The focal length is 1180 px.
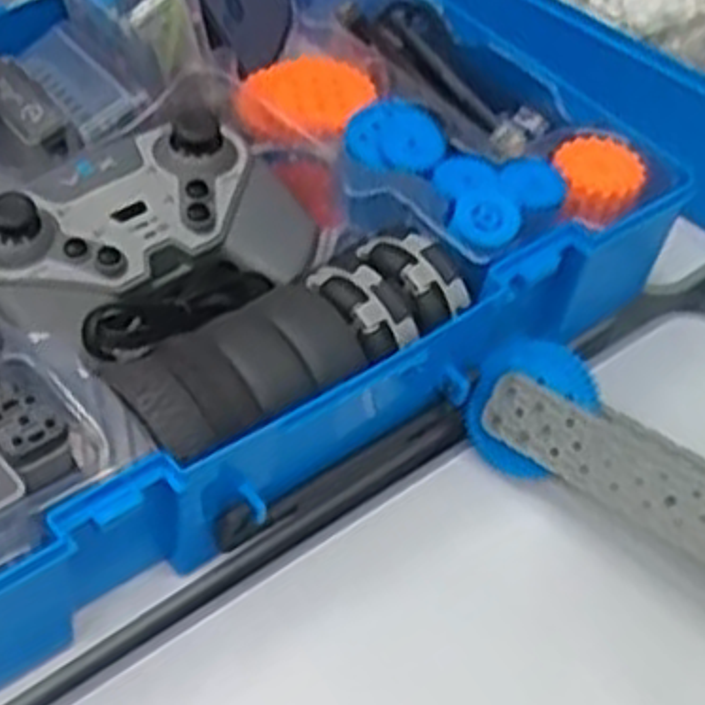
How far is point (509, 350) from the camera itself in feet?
1.562

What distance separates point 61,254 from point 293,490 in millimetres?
131

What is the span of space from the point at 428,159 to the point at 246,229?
78 mm

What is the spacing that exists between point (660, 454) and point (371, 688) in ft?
0.438

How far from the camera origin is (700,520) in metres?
0.430

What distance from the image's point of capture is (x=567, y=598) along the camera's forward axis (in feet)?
1.438

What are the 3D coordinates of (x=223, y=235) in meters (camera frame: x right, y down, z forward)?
(-0.053, -0.047, 0.486)

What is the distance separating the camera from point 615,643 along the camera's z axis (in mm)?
430

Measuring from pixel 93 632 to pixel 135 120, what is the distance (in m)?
0.231

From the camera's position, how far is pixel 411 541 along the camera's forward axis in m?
0.452

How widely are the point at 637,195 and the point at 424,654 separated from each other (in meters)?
0.202

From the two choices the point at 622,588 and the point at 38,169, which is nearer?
the point at 622,588

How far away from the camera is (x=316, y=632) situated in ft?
1.386

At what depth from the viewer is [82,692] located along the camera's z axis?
15.50 inches

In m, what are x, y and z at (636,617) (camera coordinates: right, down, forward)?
(0.101, 0.096, 0.437)

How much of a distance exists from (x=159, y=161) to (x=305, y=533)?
0.168 m

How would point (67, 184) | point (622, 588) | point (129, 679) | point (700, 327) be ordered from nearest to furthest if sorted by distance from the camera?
point (129, 679) → point (622, 588) → point (67, 184) → point (700, 327)

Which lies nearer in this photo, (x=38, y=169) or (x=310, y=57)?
(x=38, y=169)

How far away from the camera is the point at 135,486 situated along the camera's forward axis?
1.230ft

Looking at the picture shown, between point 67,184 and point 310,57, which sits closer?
point 67,184

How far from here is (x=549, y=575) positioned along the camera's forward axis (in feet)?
1.452

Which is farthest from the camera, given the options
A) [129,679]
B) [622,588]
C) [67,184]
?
[67,184]

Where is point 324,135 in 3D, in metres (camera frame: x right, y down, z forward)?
(-0.013, -0.091, 0.513)
